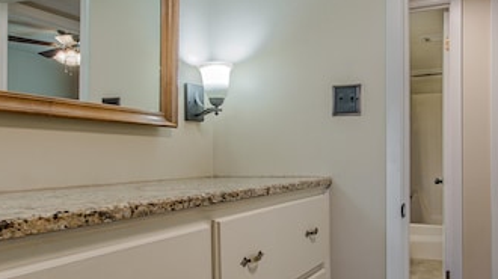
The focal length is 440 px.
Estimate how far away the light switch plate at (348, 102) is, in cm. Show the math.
Opposite edges: (346, 84), (346, 115)
True size ≈ 12.2 cm
Size in pixels = 115 − 84 = 31 px
Depth = focal length × true size / size in pixels = 440 × 12.2 / 31 = 173.2 cm
